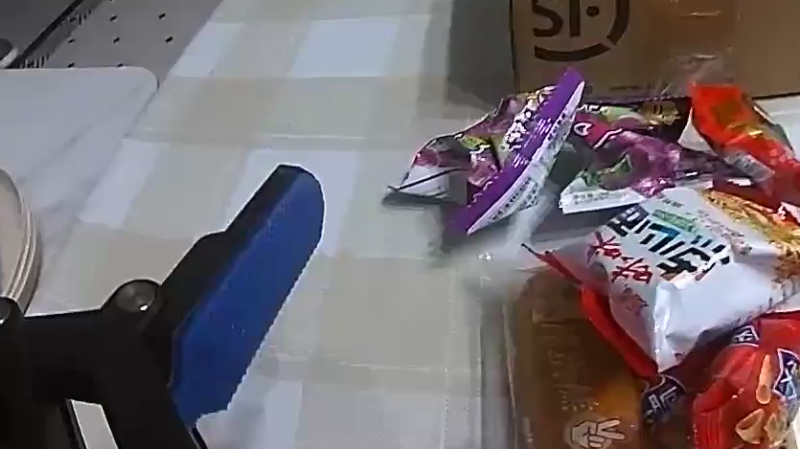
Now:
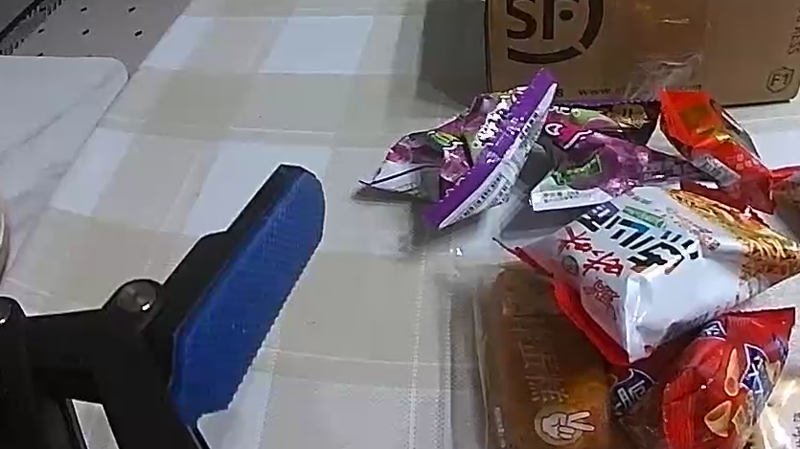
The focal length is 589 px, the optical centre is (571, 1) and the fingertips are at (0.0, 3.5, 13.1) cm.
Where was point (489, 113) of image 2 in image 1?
[516, 114]
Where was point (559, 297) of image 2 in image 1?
[587, 304]
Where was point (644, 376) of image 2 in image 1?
[675, 382]
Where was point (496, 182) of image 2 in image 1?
[525, 185]
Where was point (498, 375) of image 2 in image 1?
[527, 383]
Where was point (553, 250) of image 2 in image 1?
[582, 256]
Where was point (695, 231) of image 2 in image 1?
[726, 235]
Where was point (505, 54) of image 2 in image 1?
[532, 52]
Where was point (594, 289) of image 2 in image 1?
[623, 297]
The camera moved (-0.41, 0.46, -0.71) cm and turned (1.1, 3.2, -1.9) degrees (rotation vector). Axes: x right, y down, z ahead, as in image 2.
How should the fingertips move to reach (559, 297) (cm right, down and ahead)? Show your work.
Same point in image 1: (587, 304)
Lens distortion: too large to triangulate
Estimated depth ~ 20.0 cm
Right of the camera ~ -0.5 cm
Down from the camera ~ 11.0 cm
Offset = (right, down, depth) - fingertips = (-0.5, 11.0, 20.0) - (0.0, 3.5, 13.1) = (-0.5, 7.5, 6.9) cm
Between the fingers? no
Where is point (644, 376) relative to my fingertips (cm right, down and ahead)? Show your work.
Same point in image 1: (675, 382)
Lens distortion: too large to triangulate
Estimated depth ~ 18.7 cm
Right of the camera ~ 2.7 cm
Down from the camera ~ 14.1 cm
Offset = (right, down, depth) - fingertips = (2.7, 14.1, 18.7) - (0.0, 3.5, 13.1) = (2.7, 10.6, 5.6) cm
Between the fingers? no
